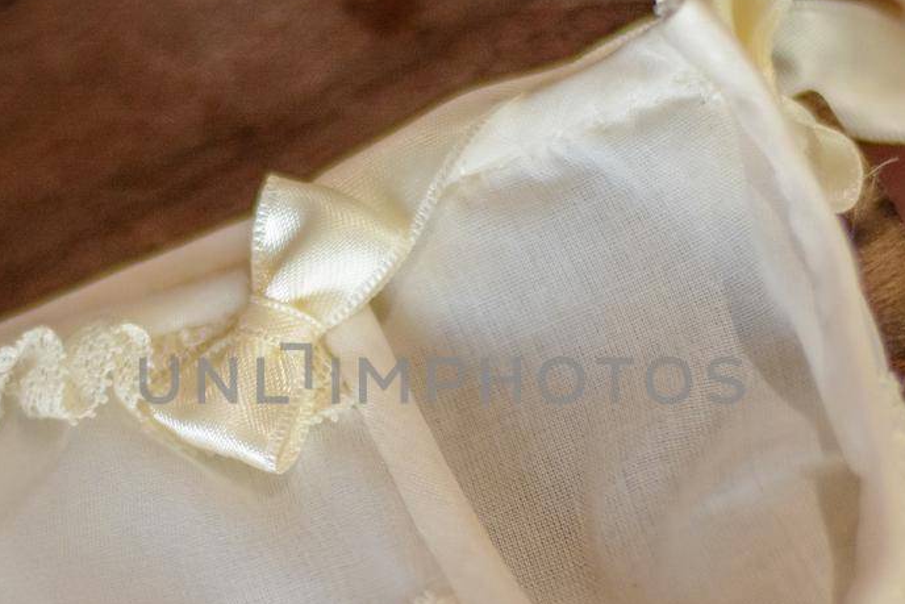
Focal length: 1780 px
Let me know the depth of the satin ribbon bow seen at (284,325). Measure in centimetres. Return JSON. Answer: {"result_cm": 20}
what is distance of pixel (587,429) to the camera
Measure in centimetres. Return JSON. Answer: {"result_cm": 20}
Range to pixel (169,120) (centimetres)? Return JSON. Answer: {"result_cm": 23}
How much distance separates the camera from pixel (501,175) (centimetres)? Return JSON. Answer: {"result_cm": 20}
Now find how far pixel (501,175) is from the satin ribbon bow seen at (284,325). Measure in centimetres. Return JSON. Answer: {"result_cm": 3}
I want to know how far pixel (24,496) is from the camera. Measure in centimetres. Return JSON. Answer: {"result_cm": 21}
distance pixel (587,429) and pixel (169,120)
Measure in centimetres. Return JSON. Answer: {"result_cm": 7}
